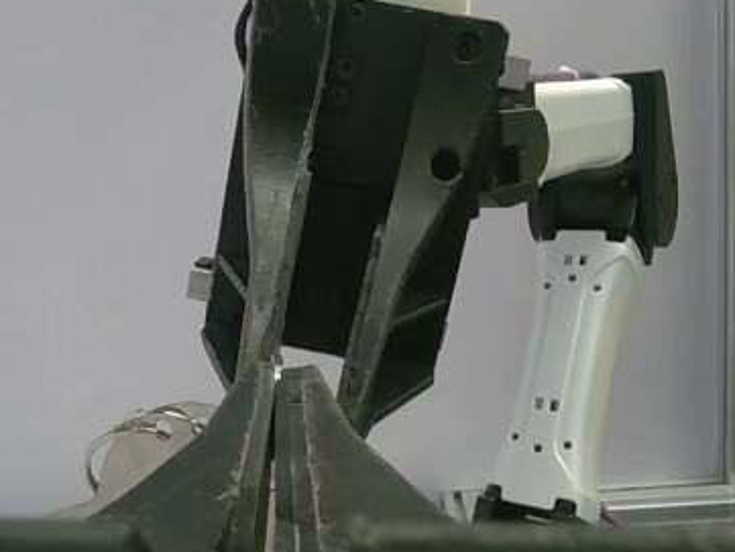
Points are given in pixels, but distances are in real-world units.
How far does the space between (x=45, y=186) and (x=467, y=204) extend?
0.674 metres

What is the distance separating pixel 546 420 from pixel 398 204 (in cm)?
35.6

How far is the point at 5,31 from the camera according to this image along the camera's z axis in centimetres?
76.1

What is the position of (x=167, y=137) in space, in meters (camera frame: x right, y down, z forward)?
(-0.202, -0.140, 0.784)

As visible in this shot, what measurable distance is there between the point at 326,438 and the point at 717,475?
0.848 metres

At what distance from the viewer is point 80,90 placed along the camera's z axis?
2.538ft

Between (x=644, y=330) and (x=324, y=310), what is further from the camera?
(x=644, y=330)

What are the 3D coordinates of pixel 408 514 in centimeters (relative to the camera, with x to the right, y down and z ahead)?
(0.4, 2.3, 7.8)

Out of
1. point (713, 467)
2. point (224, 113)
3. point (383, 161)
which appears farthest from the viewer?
point (713, 467)

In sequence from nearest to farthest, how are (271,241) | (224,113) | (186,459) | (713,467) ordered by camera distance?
1. (186,459)
2. (271,241)
3. (224,113)
4. (713,467)

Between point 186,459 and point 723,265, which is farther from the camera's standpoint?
point 723,265

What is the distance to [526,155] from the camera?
35.1 centimetres

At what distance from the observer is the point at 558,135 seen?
1.478 feet

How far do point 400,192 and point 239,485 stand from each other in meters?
0.124

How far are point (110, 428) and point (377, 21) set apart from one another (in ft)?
2.407

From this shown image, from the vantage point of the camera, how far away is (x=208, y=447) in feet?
0.320

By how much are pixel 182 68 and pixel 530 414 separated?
481 mm

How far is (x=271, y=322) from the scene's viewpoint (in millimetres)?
184

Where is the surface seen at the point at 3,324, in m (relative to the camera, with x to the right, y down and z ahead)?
(-0.395, 0.053, 0.821)

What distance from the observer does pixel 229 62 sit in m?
0.771

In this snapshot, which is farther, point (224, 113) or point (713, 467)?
point (713, 467)

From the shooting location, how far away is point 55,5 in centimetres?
75.7

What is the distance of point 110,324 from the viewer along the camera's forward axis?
0.822 metres
